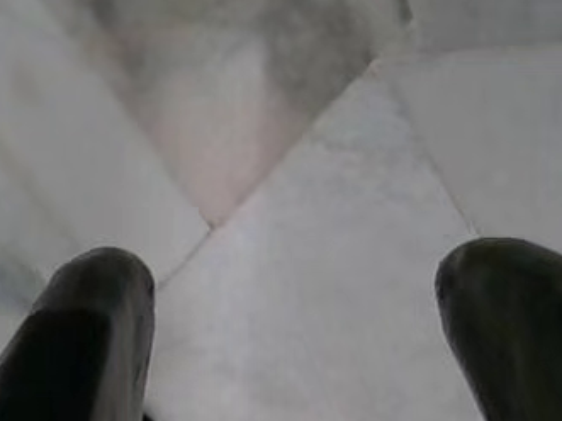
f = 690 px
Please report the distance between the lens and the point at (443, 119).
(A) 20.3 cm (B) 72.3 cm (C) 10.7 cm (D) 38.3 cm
B
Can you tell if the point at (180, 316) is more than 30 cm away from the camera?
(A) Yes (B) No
A
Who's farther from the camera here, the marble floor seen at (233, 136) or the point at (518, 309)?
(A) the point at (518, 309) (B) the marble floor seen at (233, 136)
B
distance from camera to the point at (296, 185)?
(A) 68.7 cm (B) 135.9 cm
A
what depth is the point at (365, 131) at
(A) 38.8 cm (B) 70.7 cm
B
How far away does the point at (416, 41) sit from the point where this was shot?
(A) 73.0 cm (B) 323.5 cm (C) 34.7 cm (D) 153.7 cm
A
